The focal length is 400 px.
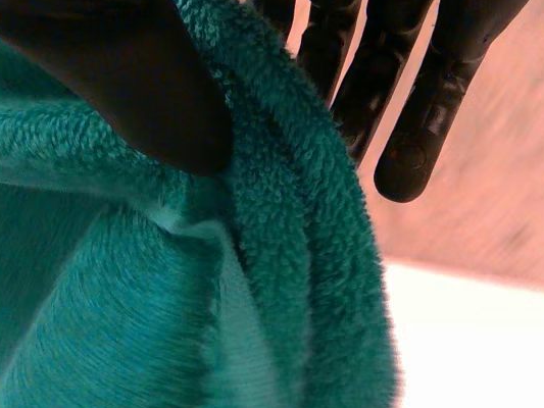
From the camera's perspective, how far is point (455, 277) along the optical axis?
59.4 cm

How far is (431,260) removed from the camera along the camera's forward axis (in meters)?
0.62

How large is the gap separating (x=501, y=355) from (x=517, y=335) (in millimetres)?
54

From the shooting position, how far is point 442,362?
1.280 feet

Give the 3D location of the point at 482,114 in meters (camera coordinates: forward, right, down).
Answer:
(0.549, 0.292, -0.124)

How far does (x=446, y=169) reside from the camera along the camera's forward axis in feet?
1.92

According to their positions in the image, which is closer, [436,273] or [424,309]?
[424,309]

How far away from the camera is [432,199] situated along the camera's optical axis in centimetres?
60.4

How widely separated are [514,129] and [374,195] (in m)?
0.22

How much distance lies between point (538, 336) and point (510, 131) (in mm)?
265

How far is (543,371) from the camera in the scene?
382 millimetres

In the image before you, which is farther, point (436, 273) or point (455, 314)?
point (436, 273)

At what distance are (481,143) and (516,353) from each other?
0.28 m

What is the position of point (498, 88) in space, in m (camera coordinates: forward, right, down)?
(0.533, 0.307, -0.157)

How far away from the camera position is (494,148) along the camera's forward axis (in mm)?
550

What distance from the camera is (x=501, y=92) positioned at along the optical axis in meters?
0.53

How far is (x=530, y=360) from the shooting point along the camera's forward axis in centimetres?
39.7

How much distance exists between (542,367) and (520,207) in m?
0.24

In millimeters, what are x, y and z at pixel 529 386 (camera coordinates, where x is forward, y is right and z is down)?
(363, 232, 164)

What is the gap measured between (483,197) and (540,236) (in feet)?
0.29

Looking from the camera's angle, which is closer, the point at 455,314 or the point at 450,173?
the point at 455,314
